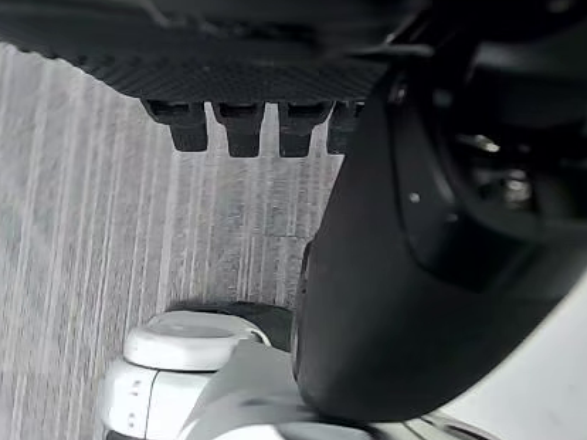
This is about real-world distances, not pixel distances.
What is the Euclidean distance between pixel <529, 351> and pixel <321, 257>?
8.0 in.
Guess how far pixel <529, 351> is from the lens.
9.0 in.
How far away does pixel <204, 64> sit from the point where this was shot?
2.6 in.
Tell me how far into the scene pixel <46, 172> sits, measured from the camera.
23.2 in.
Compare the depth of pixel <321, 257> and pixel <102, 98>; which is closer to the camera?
Pixel <321, 257>.
